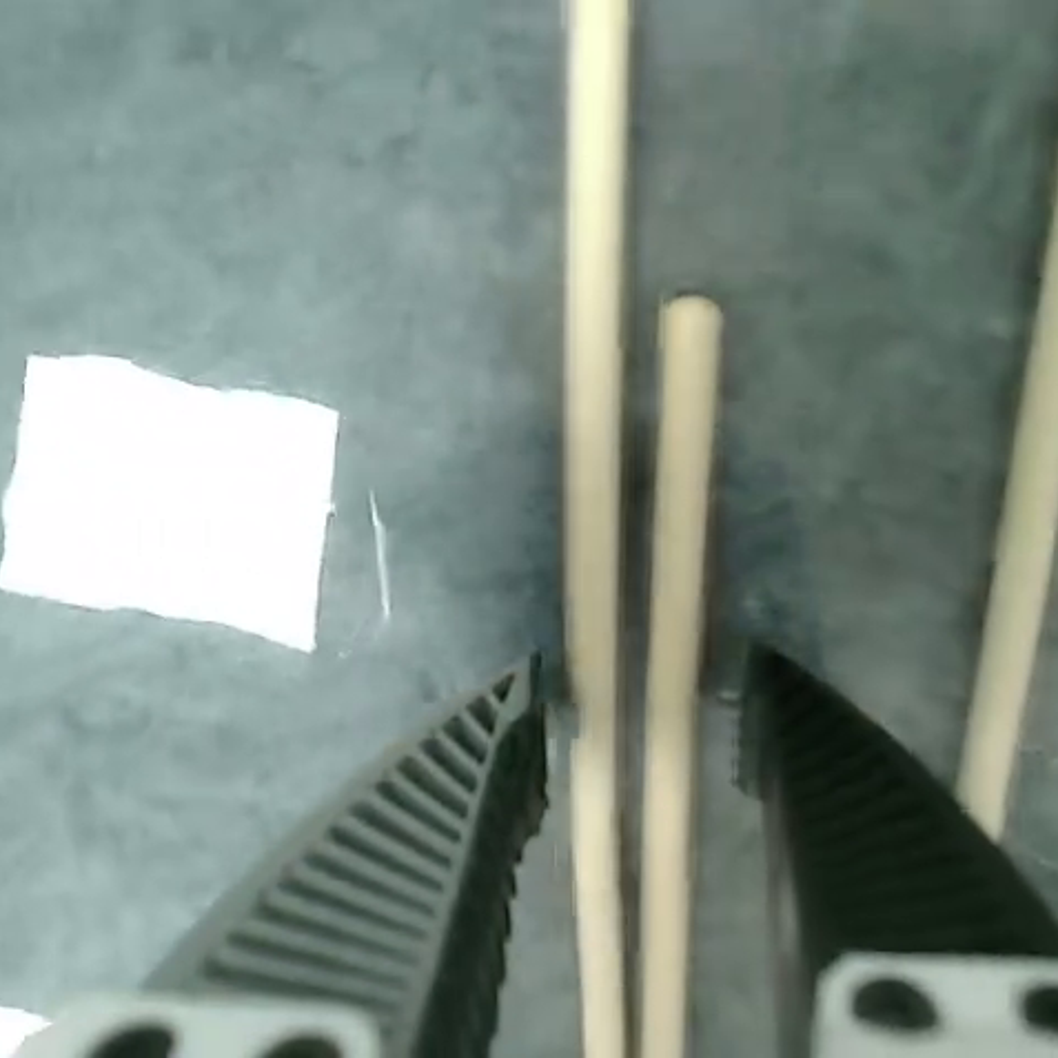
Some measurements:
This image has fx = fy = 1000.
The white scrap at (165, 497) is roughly 3 cm across.
